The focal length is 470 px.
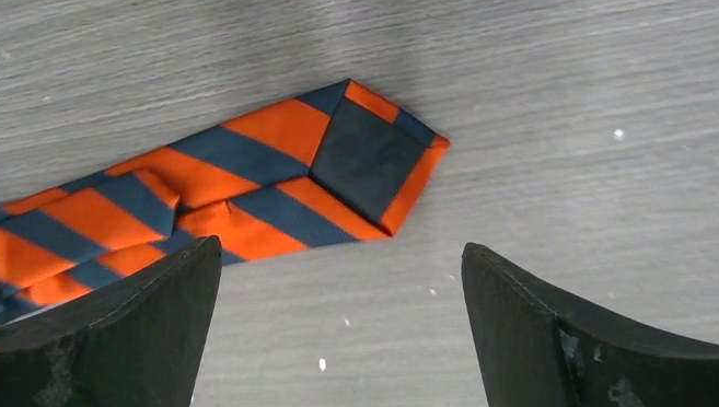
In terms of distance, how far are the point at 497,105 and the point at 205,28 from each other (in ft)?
0.41

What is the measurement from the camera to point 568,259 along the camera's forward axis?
0.692ft

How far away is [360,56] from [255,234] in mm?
92

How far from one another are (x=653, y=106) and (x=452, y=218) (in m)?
0.09

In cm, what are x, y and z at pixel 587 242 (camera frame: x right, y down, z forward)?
(9.9, 1.7, 20.7)

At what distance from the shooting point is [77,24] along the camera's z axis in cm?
20.1

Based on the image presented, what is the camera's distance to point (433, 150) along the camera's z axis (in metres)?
0.20

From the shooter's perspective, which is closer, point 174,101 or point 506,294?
point 506,294

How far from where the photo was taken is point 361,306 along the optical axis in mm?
230

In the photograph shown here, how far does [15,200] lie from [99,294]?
18.3 centimetres

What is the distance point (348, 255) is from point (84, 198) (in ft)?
0.42

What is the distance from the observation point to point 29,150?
22.4 cm

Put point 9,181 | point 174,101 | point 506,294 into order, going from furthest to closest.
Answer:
point 9,181 → point 174,101 → point 506,294

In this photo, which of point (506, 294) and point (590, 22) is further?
point (590, 22)

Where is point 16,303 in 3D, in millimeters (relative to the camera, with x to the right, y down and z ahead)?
(-178, 52, 239)

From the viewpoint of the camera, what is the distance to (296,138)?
203 millimetres

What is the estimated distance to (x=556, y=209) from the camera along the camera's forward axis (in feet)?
0.67

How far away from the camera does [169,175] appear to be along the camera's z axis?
0.22 meters

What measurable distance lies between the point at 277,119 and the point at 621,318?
5.98 inches

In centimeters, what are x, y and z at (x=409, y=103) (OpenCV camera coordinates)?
(2.1, -4.2, 19.7)

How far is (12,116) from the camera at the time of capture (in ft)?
0.72

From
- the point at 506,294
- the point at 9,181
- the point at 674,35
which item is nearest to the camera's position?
the point at 506,294

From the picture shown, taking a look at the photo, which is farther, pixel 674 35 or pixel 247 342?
pixel 247 342
